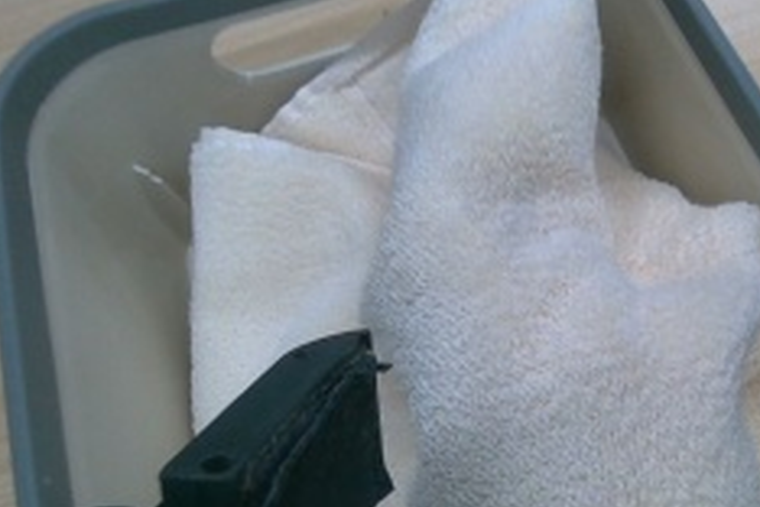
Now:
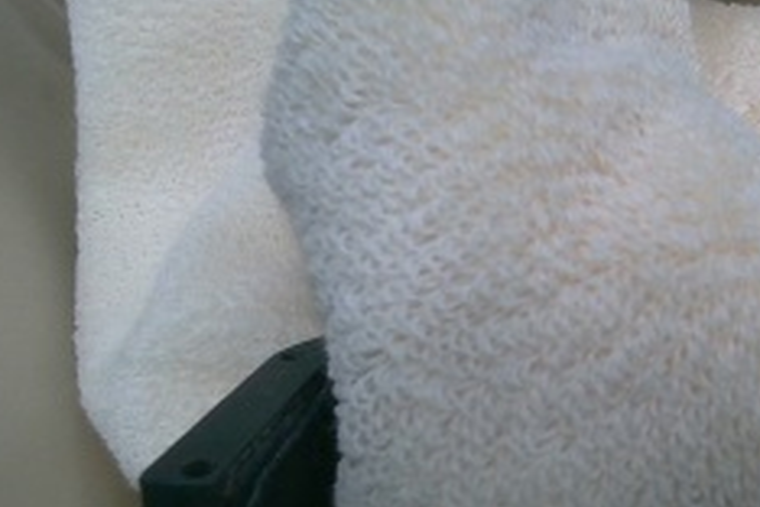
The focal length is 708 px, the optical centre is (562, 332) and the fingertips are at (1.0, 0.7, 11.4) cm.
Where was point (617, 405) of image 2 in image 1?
[554, 427]
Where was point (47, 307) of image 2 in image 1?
[170, 406]
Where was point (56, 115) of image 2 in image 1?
[169, 269]
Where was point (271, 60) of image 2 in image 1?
[331, 230]
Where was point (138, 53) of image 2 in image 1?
[241, 230]
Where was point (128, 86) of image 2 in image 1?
[232, 251]
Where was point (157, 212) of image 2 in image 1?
[250, 336]
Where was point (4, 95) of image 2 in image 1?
[142, 260]
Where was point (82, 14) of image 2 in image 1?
[204, 206]
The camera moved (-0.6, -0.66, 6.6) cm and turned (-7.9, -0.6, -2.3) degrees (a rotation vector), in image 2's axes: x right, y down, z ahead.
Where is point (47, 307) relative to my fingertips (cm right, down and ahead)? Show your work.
Match in image 1: (170, 406)
Lens distortion: small
With the camera's turn undone = (170, 406) rotated by (7.9, 0.6, 2.3) degrees = (180, 292)
Shift in x = 180 − 47 = 133 px
Pixels from centre = 180 − 562 = -382 px
Depth = (focal length × move right − pixels from centre × move ahead) / shift = (708 × (-0.6) − (-382) × 6.6) / 133 = (-424.8 − (-2521.2)) / 133 = 2096.4 / 133 = 15.8 cm
Right of the camera = (x − centre x) × depth / focal length = (47 − 562) × 15.8 / 708 = -11.5 cm
Down from the camera = (y − centre y) × depth / focal length = (307 − 332) × 15.8 / 708 = -0.6 cm
Offset = (right, down, depth) − fingertips = (-11.5, -0.6, 15.8) − (1.0, 0.7, 11.4) = (-12.5, -1.3, 4.4) cm
Would the fingertips close on that exact spot? no
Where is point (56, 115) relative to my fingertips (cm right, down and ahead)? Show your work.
Match in image 1: (169, 269)
Lens distortion: small
With the camera's turn undone = (169, 269) rotated by (7.9, 0.6, 2.3) degrees = (174, 153)
Shift in x = 174 − 56 = 118 px
Pixels from centre = 174 − 562 = -388 px
Depth = (focal length × move right − pixels from centre × move ahead) / shift = (708 × (-0.6) − (-388) × 6.6) / 118 = (-424.8 − (-2560.8)) / 118 = 2136 / 118 = 18.1 cm
Right of the camera ≈ -13.1 cm
Down from the camera ≈ -5.6 cm
Offset = (right, down, depth) − fingertips = (-13.1, -5.6, 18.1) − (1.0, 0.7, 11.4) = (-14.1, -6.3, 6.7) cm
Would the fingertips close on that exact spot? no
